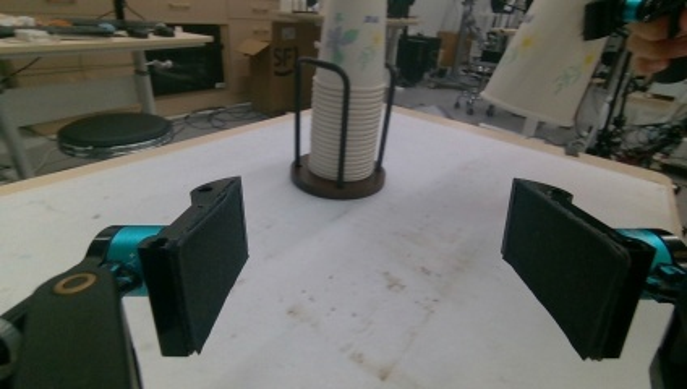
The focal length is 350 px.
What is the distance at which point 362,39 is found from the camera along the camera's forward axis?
30.5 centimetres

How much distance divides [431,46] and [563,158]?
396.8 cm

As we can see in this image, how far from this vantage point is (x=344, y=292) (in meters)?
0.242

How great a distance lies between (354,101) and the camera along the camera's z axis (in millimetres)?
326

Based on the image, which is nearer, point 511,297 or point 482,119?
point 511,297

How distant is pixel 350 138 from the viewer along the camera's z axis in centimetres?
34.5

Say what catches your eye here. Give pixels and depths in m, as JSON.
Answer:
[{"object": "held cup", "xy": [543, 64], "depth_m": 0.240}]

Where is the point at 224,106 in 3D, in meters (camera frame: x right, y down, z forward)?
(-0.921, -0.681, 2.741)

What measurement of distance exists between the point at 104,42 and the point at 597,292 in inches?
61.91

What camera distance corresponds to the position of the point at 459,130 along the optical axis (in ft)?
2.002

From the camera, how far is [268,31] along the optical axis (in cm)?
269.3

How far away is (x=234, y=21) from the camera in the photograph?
2522 mm

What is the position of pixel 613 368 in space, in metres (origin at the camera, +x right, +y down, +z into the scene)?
(0.157, 0.102, 0.202)

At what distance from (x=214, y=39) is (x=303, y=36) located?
638mm

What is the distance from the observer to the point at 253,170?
1.324 feet

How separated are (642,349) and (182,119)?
105.61 inches

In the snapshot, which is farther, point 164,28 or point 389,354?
point 164,28
